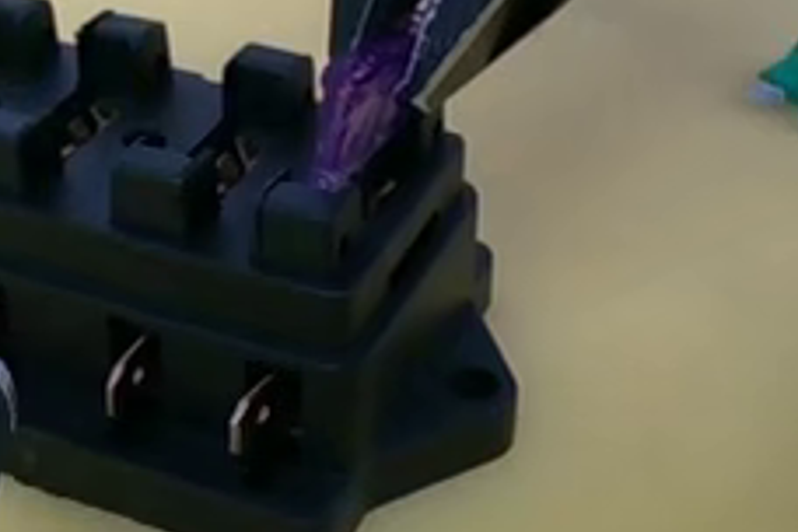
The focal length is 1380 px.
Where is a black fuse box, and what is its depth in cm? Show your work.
Location: (253, 355)
Opposite edges: (92, 502), (245, 51)
Size in pixels = sqrt((245 - 92)^2 + (502 - 51)^2) = 476 px
True size: about 4.8 cm
Depth = focal length * true size / size in pixels = 1380 * 4.8 / 476 = 13.9 cm
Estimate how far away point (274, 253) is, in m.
0.128
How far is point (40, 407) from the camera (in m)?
0.142
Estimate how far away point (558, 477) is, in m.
0.145
